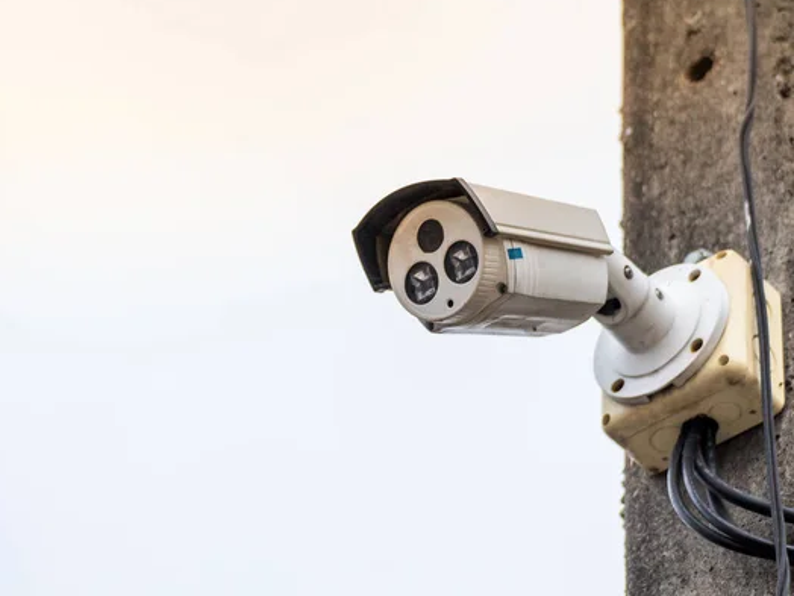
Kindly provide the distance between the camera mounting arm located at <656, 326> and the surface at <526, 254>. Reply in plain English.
The distance separating the camera mounting arm located at <656, 326> and the surface at <526, 254> is roughly 0.20 meters.
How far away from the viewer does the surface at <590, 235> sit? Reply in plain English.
From the lens, the surface at <590, 235> is about 1.70 meters away.
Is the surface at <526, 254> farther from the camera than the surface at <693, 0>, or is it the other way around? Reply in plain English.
From the camera's viewpoint, the farther of the surface at <526, 254> and the surface at <693, 0> is the surface at <693, 0>.
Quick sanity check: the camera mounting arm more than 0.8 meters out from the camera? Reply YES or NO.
YES
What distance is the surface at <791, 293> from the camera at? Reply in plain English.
The depth of the surface at <791, 293> is 1.84 meters.
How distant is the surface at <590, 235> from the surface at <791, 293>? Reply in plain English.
distance from the surface at <791, 293> to the surface at <590, 235> is roughly 0.21 meters
